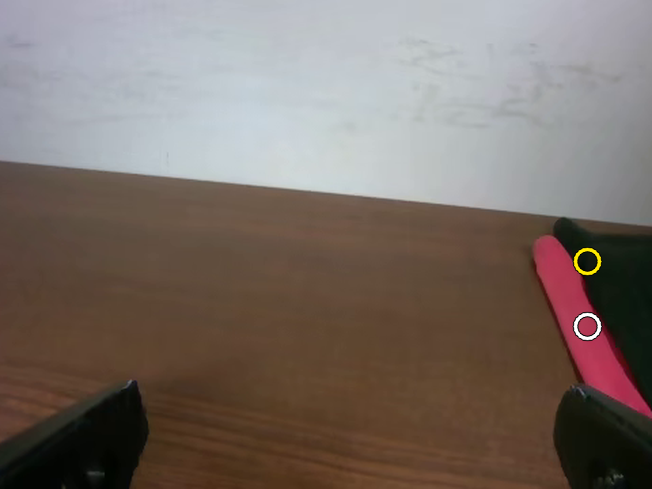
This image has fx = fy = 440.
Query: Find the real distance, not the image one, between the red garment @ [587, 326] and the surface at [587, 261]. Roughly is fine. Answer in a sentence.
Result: It's about 0.11 m.
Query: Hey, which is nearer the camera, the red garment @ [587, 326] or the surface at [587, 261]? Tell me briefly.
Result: Should be the red garment @ [587, 326].
